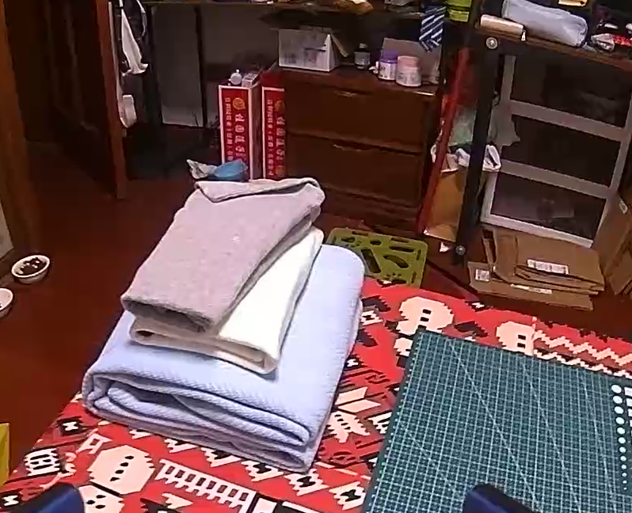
[request] Which is further off, the spot at x=294, y=329 or the spot at x=617, y=39?
[reply] The spot at x=617, y=39, by depth.
[request] Say how far the dark green gridded cutting mat at x=501, y=452 is from the spot at x=542, y=386. In inches, please.
[reply] Straight line: 5.0 inches.
[request] Give me the depth of the dark green gridded cutting mat at x=501, y=452. In inches, please.
[reply] 22.3 inches.
[request] Estimate the extra distance from the camera to the spot at x=542, y=386 compared with the spot at x=284, y=477. In inches, please.
[reply] Depth difference is 4.8 inches.
[request] Give me the depth of the spot at x=340, y=230. In inches, please.
[reply] Approximately 72.4 inches.
[request] Estimate the distance between the camera and the spot at x=511, y=69. In inches, please.
[reply] It's about 70.6 inches away.
[request] how far is the spot at x=511, y=69 from the spot at x=294, y=329 in real life
In inches, please.
[reply] 60.4 inches or so.
[request] Find the distance between the spot at x=123, y=460 and the camera. In inches, please.
[reply] Roughly 21.0 inches from the viewpoint.
